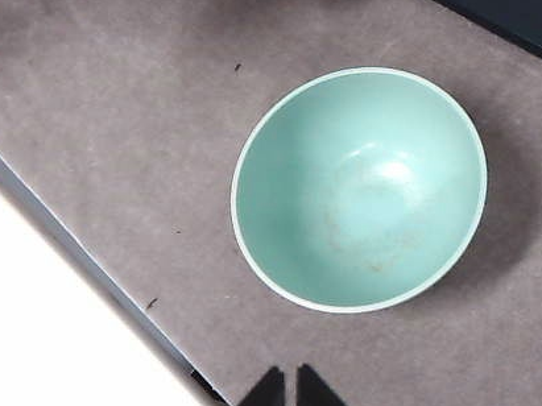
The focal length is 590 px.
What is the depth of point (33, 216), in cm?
40.3
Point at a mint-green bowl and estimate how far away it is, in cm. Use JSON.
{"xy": [360, 179], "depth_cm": 33.0}
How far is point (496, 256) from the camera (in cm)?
30.1
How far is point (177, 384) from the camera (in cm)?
33.7
